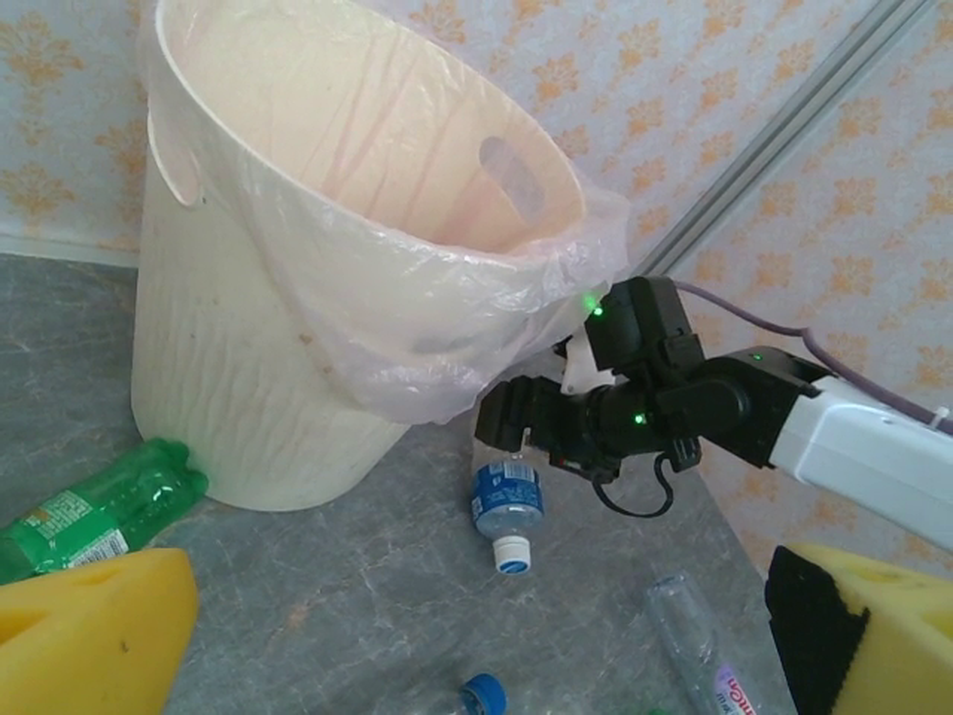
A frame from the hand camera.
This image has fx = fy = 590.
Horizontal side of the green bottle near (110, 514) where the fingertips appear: right
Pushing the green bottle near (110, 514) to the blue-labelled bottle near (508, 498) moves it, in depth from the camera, farther
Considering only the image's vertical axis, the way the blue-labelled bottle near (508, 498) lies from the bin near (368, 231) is down.
